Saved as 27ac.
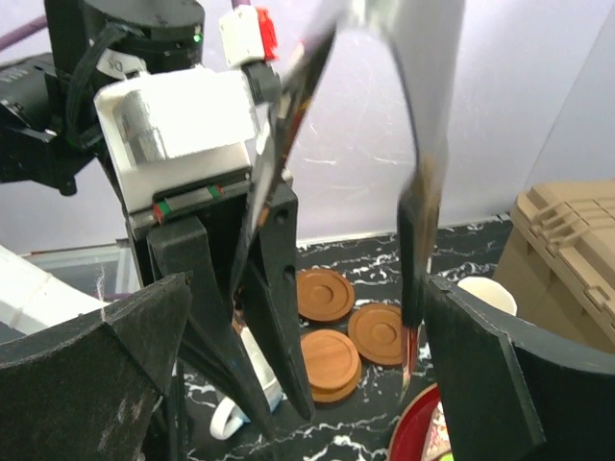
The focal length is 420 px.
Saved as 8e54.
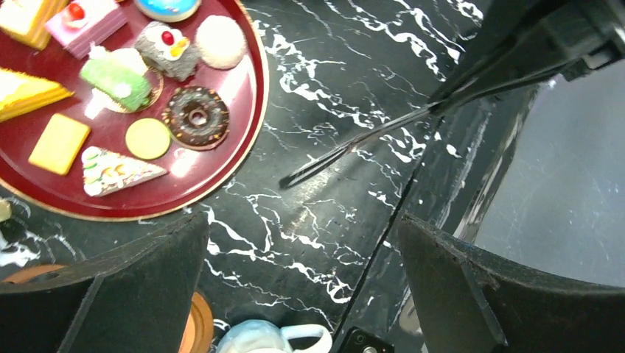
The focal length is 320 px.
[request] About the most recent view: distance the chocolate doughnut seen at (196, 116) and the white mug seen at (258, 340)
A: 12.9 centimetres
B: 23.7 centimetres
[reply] B
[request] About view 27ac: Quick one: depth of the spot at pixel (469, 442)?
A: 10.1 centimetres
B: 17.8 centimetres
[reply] A
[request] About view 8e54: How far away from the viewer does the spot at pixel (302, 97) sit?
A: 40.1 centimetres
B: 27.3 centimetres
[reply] A
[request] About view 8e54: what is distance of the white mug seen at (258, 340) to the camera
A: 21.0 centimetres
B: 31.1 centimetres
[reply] B
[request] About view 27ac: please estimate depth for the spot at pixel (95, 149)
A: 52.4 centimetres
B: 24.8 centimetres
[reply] B
